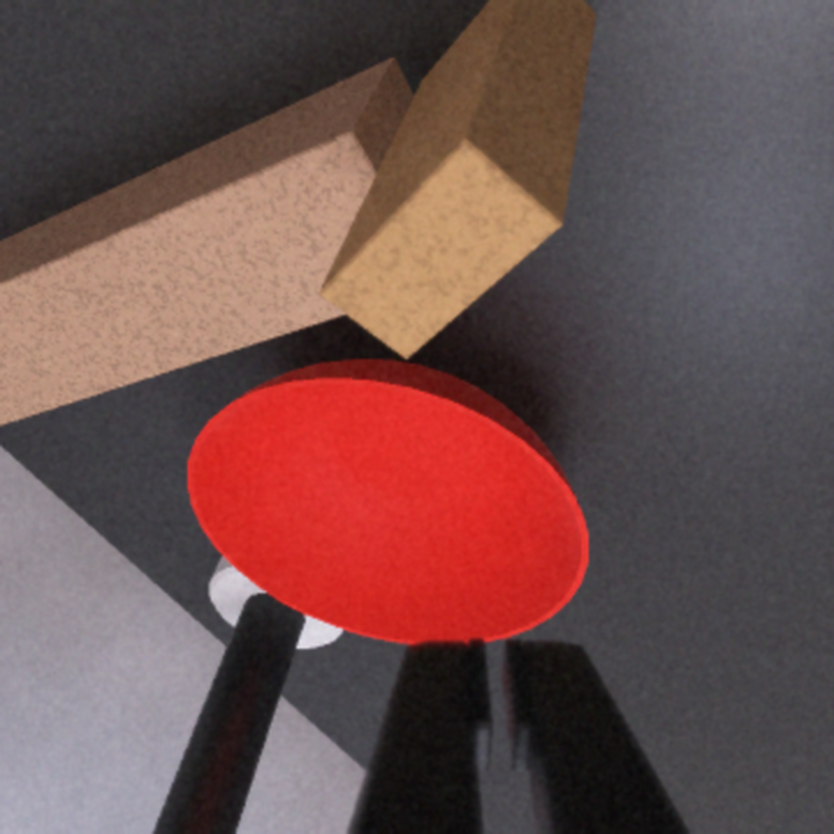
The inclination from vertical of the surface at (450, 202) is 90°.
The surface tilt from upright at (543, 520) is 40°.
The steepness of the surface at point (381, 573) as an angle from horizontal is 53°.
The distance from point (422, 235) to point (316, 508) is 292 mm.
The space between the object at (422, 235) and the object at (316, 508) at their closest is 79 mm.
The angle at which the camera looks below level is 44°.
